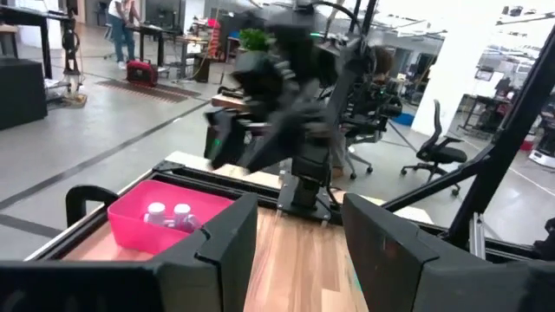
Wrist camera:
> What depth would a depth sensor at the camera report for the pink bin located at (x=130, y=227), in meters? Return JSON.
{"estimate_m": 0.45}
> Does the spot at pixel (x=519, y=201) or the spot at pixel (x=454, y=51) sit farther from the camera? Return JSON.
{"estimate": "spot at pixel (x=454, y=51)"}
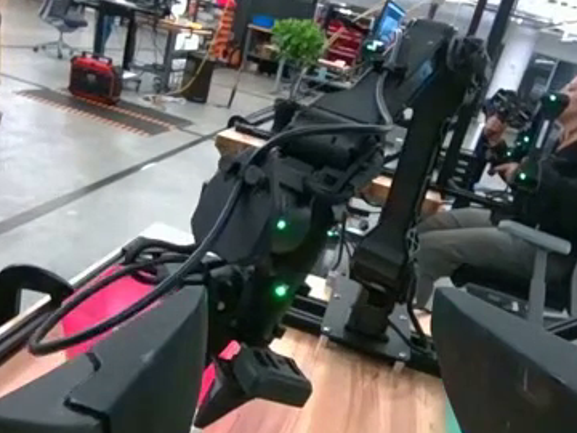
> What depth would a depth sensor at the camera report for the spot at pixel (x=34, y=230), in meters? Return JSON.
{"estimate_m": 2.65}
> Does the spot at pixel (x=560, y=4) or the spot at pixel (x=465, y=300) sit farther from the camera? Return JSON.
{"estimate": "spot at pixel (x=560, y=4)"}
